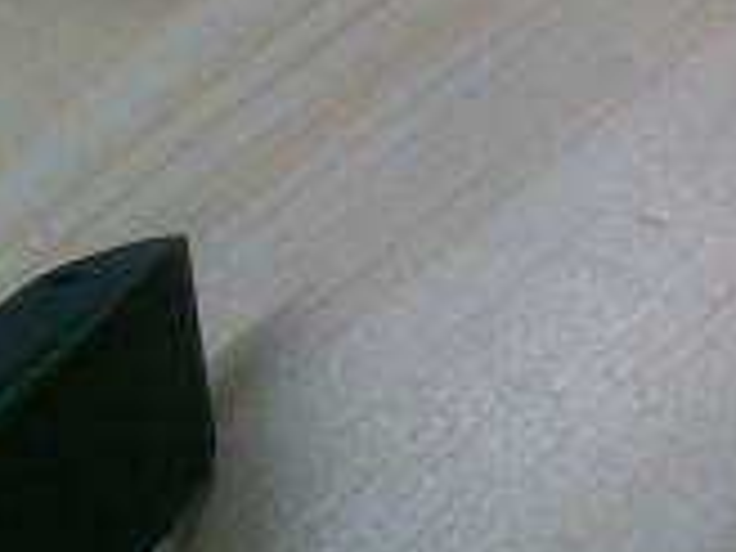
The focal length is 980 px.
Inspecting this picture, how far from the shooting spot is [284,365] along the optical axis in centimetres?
9.1

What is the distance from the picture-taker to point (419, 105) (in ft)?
0.328

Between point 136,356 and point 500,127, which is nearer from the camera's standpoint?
point 136,356

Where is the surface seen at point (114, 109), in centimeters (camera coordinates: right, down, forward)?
(-2.5, -1.7, 10.7)

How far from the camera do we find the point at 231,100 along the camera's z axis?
105 millimetres

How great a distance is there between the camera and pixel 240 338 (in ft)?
0.306

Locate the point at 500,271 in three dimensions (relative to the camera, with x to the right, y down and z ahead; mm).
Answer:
(12, 0, 91)

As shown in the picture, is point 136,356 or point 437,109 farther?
point 437,109

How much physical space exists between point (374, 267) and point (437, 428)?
0.017 metres

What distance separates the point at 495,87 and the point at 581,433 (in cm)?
3.7

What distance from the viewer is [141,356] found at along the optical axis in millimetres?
68

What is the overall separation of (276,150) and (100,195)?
0.057 feet

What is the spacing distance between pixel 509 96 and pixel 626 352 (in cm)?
3.0

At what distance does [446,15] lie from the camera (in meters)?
0.104

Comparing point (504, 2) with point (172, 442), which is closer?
point (172, 442)

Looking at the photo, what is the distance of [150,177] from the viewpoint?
0.336ft

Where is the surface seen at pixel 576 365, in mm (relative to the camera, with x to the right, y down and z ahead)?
(19, 8, 86)

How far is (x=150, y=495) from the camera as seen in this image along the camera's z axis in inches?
2.73

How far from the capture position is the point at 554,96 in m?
0.097

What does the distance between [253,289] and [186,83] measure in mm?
26
